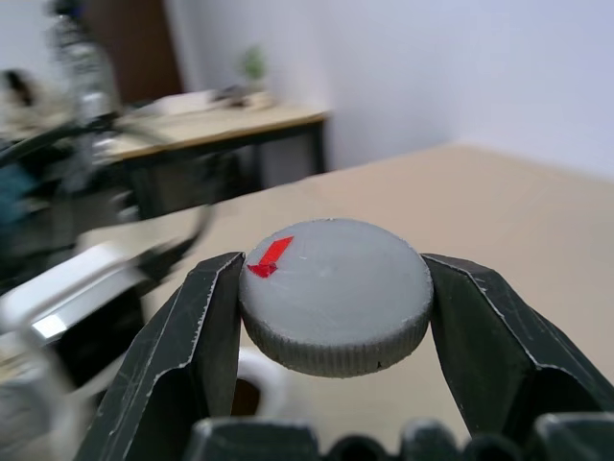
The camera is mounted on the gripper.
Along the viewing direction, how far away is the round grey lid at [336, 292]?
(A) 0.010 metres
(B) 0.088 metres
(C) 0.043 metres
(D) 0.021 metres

B

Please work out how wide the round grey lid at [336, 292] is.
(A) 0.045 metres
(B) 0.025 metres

A

